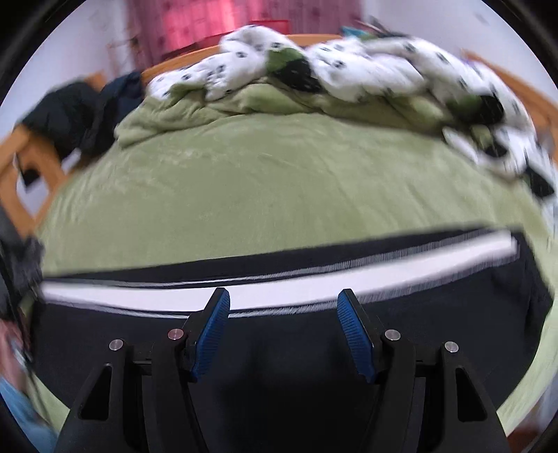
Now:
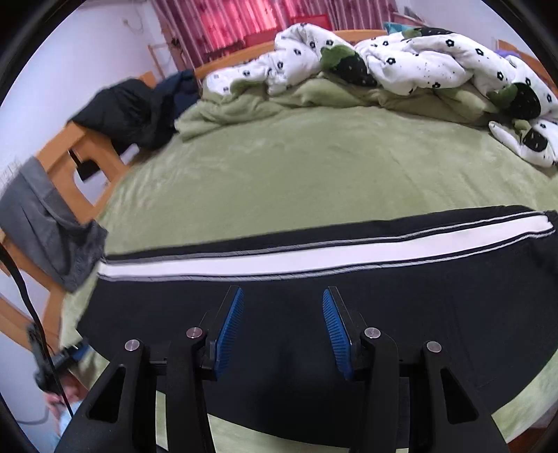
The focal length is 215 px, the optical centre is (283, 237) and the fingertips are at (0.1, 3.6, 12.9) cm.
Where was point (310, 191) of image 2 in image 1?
[230, 210]
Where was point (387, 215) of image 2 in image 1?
[314, 237]
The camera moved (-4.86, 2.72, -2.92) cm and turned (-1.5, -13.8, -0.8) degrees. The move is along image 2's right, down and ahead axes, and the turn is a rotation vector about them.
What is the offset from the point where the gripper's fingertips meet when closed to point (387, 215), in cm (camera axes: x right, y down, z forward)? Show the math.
Match in image 1: (314, 237)
Lens distortion: too large to triangulate
Estimated depth ≈ 29.5 cm
Right of the camera ≈ 15.6 cm
Down from the camera ≈ -3.3 cm
From the fingertips = (right, down, depth) − fingertips = (15.6, -3.3, 29.5) − (0.1, 3.6, 12.9) = (15.5, -6.9, 16.6) cm
Between the fingers? no
